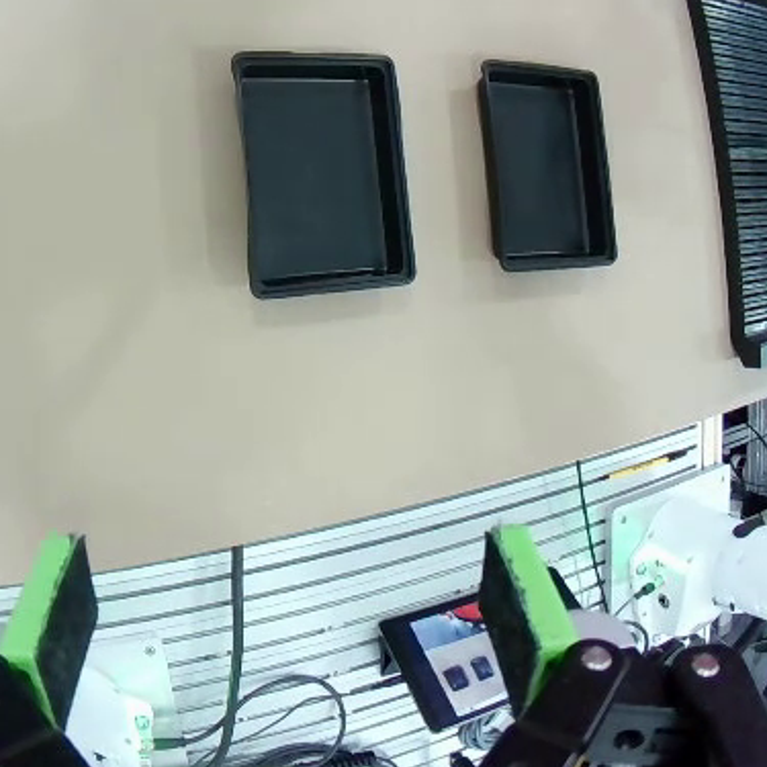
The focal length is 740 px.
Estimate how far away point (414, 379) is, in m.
0.63
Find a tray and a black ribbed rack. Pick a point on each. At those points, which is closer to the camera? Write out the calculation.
Tray: pixel (320, 115), depth ≈ 59.1 cm
Black ribbed rack: pixel (739, 5), depth ≈ 73.3 cm
Comparison: 59.1 < 73.3
Closer to the camera: tray
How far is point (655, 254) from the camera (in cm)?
71.5
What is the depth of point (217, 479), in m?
0.58
